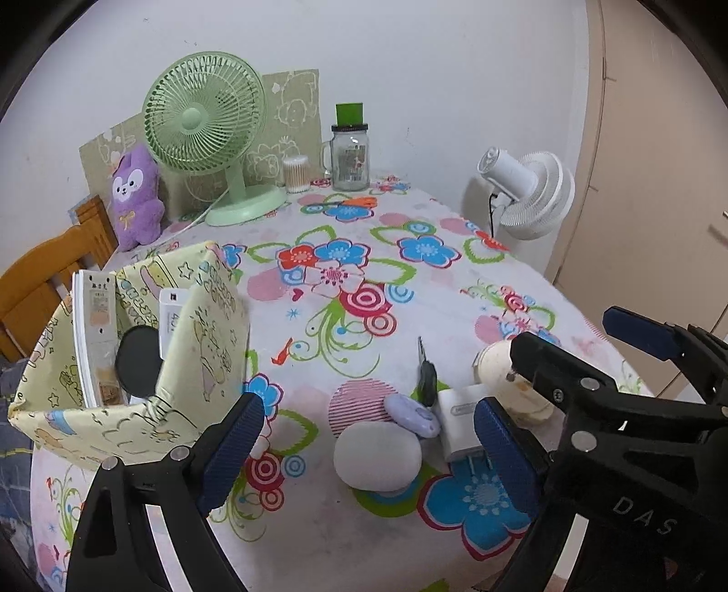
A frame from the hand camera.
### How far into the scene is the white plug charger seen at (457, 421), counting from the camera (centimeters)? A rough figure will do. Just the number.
16

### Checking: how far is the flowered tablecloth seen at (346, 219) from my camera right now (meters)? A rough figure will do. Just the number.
0.43

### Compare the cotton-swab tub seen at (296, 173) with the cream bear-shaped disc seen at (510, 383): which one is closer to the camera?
cream bear-shaped disc

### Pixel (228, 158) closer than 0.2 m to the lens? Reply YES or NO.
NO

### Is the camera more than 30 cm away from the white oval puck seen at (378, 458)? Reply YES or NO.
NO

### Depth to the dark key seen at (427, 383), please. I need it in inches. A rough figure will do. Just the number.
8

